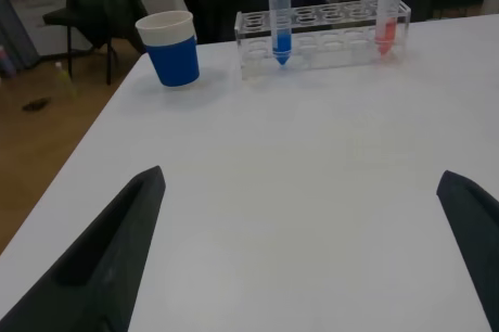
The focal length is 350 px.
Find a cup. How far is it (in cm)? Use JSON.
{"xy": [169, 41], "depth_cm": 45.3}
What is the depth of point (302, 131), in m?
0.400
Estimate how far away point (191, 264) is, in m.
0.279
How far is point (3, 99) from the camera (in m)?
2.321
